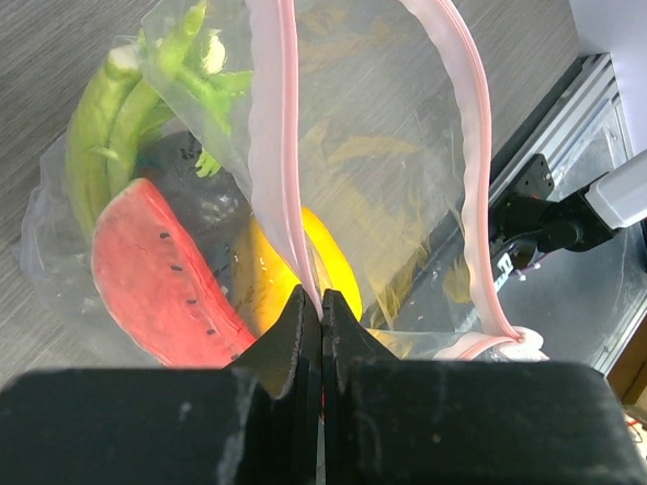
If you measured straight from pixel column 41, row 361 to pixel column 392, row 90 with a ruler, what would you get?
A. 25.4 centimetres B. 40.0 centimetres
B. 40.0 centimetres
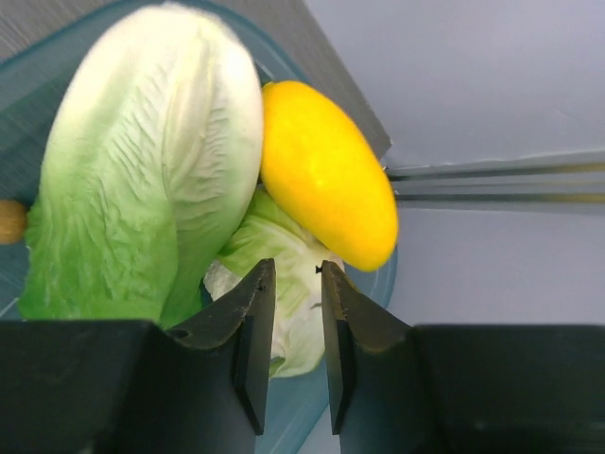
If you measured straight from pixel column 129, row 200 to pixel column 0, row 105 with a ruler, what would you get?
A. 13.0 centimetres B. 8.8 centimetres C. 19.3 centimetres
A. 13.0 centimetres
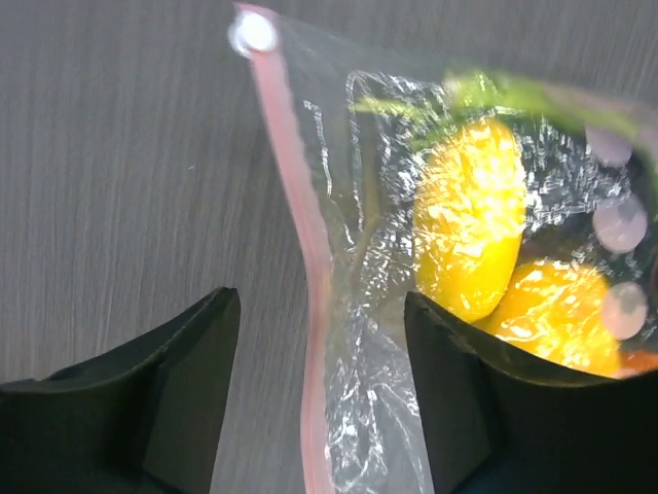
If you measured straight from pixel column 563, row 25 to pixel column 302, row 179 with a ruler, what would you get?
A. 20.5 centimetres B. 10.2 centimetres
A. 20.5 centimetres
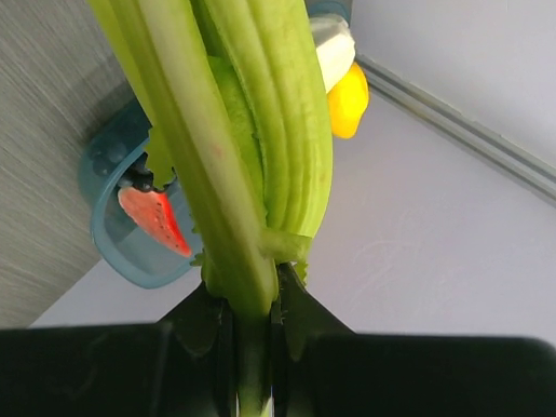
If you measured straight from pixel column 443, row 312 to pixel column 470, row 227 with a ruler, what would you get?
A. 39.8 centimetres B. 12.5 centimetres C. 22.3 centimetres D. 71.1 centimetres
B. 12.5 centimetres
